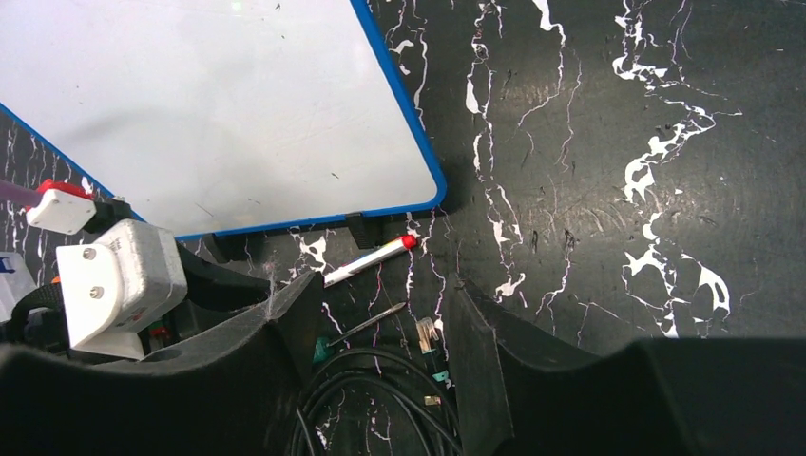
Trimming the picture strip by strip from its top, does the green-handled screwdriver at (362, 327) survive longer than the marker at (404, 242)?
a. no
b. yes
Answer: b.
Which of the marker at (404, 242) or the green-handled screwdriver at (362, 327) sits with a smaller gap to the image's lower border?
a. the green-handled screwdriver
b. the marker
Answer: a.
